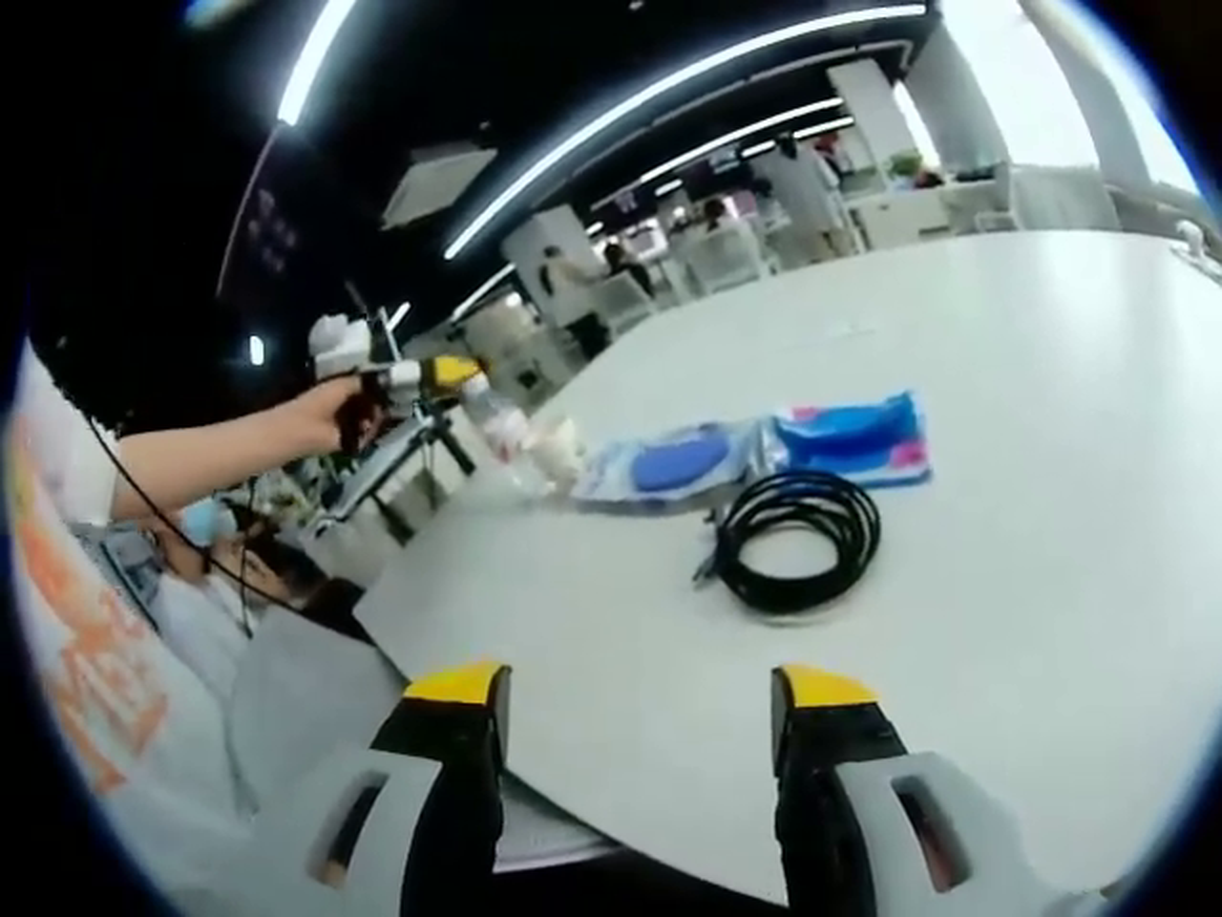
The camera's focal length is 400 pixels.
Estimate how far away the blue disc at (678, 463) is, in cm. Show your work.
True size ≈ 10.5 cm
Endpoints: (630, 476), (728, 450)
Size in pixels = √((728 - 630)² + (476 - 450)²) = 101 px
Distance = focal length · true size / size in pixels = 400 · 10.5 / 101 = 41.6 cm
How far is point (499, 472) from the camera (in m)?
0.704
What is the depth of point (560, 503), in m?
0.483
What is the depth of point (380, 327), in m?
0.624
